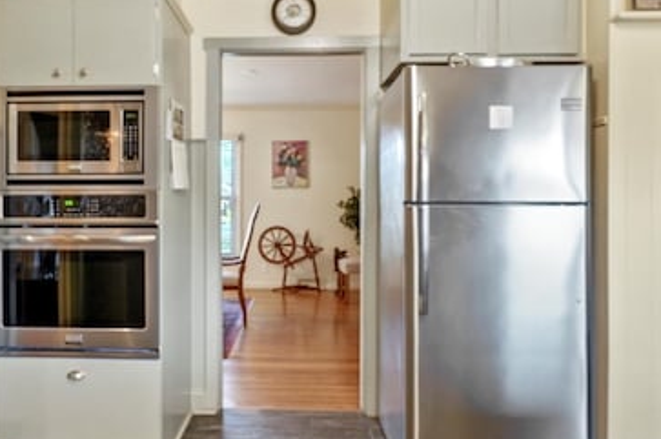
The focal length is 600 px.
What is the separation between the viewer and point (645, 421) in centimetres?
260

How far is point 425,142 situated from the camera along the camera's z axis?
8.00 ft

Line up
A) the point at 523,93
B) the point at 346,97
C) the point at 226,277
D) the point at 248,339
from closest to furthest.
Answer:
the point at 523,93, the point at 248,339, the point at 226,277, the point at 346,97

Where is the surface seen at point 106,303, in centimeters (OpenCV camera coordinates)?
(-97, 36, 254)

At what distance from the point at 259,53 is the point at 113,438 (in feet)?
7.02

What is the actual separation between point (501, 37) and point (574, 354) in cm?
137

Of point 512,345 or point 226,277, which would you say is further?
point 226,277

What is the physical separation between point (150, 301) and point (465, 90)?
1.56 metres

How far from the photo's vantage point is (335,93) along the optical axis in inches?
283

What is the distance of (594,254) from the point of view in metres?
2.65

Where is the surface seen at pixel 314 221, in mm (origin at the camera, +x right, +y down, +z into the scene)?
(-243, 20, 8185)

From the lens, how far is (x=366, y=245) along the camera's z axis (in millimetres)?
3442

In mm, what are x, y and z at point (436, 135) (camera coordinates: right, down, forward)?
(410, -334, 2440)

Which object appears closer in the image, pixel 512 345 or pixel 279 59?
pixel 512 345

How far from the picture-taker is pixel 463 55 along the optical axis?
2.64 meters

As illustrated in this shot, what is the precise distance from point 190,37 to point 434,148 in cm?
163

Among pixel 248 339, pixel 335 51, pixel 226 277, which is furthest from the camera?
pixel 226 277

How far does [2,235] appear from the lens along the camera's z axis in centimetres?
247

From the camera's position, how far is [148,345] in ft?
8.36

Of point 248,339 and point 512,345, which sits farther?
point 248,339

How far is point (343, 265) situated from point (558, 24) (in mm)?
4783

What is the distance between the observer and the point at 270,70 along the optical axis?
227 inches

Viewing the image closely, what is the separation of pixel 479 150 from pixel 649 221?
0.75m
